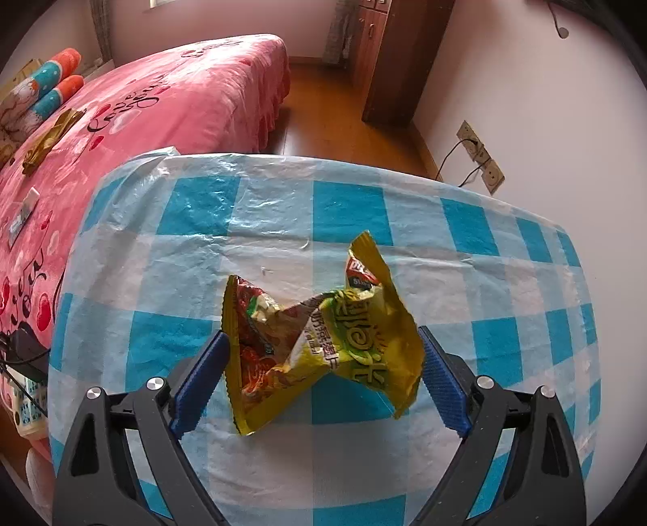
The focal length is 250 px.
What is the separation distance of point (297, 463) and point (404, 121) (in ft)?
5.248

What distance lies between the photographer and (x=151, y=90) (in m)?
0.465

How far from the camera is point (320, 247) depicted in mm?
160

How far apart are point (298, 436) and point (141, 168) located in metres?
0.235

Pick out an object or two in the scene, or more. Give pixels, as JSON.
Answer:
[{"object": "wardrobe", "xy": [396, 53]}]

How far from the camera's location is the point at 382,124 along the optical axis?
1.279 metres

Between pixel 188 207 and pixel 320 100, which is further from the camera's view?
pixel 320 100

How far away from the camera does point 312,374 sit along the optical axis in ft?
0.299

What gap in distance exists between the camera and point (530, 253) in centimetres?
19.3

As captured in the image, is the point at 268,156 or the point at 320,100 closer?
the point at 268,156

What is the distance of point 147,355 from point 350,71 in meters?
2.051

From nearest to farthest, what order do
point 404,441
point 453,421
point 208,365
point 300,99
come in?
point 453,421 → point 208,365 → point 404,441 → point 300,99

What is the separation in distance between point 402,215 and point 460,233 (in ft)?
0.183

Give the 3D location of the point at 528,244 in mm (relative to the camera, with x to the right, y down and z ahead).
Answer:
(228, -22, 199)

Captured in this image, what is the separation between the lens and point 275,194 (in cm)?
17.6

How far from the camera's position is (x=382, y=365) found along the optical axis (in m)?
0.091

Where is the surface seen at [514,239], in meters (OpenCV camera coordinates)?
(0.201, -0.026, 0.197)

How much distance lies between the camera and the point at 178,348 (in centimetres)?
11.9
